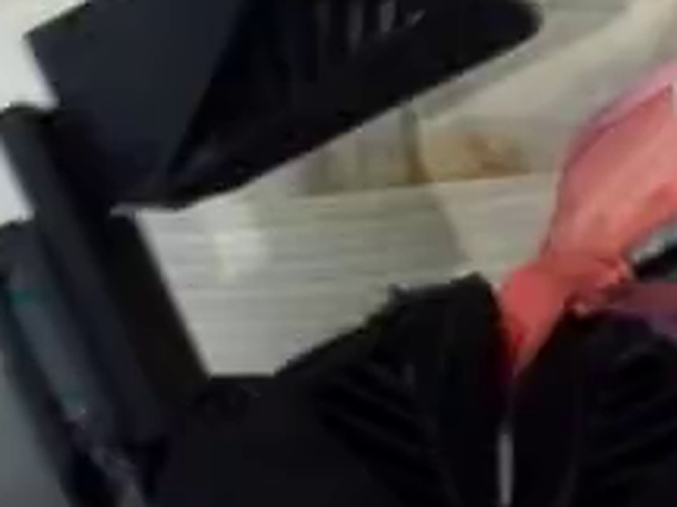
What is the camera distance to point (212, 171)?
0.247 meters

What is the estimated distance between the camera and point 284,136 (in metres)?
0.250

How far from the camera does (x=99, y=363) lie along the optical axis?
231 millimetres

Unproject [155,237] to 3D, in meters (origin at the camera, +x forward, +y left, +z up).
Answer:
(0.396, 0.059, 0.005)

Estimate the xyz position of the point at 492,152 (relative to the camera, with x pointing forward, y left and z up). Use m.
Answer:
(0.333, -0.045, 0.029)

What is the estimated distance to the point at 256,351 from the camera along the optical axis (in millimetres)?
385

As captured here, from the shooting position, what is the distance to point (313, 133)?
25.2 centimetres

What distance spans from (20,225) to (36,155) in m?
0.014

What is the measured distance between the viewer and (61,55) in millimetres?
247

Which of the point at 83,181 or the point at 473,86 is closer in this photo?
the point at 83,181

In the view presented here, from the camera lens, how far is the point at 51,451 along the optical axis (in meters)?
0.226

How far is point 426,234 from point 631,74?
79 mm

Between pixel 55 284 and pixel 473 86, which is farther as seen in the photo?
pixel 473 86

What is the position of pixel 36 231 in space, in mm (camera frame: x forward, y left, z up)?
(234, 58, 4)

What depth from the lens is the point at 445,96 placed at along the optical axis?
337mm

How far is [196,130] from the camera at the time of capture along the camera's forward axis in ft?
0.791

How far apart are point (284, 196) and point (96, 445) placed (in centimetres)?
15.3

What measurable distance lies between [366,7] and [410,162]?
0.106 metres

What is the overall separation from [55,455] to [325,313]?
153 mm
